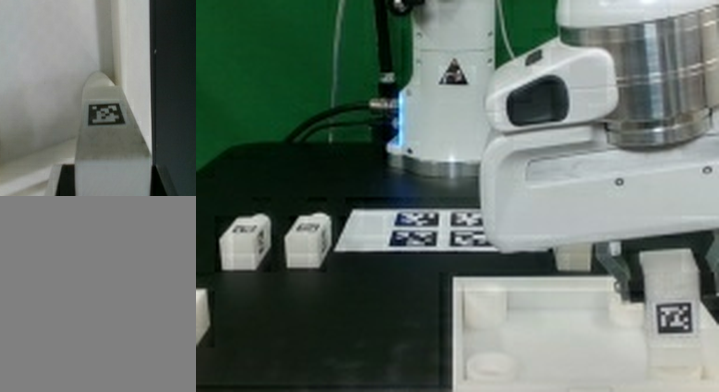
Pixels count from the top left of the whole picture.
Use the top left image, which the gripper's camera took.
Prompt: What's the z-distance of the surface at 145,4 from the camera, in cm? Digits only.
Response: 12.3

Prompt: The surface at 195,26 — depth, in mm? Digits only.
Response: 163

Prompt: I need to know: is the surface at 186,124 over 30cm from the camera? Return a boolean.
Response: False

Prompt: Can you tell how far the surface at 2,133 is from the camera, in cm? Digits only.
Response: 14.3

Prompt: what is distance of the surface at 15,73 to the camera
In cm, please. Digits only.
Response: 13.8

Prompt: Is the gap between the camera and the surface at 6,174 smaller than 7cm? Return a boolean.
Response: False

